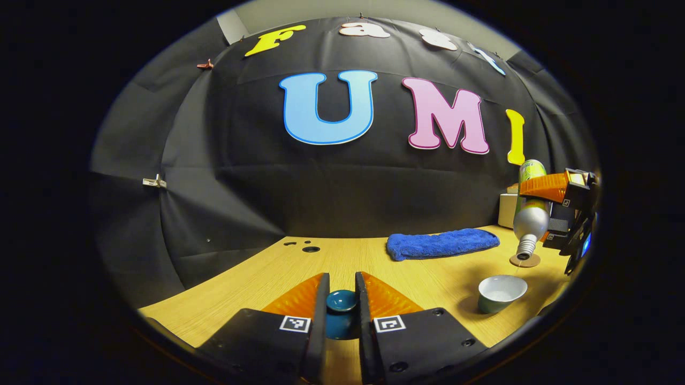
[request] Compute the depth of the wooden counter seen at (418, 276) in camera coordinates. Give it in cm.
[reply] The depth is 29.7 centimeters.
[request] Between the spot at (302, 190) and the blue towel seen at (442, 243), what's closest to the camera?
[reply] The blue towel seen at (442, 243), I think.
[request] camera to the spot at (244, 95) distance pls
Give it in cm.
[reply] Roughly 46.6 centimeters from the viewpoint.
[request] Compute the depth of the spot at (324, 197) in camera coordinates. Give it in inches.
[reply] Its depth is about 22.1 inches.
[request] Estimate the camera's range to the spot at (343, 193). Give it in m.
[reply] I'd estimate 0.555 meters.
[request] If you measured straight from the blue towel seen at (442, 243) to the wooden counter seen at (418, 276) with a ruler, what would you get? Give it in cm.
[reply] That's roughly 18.4 centimeters.
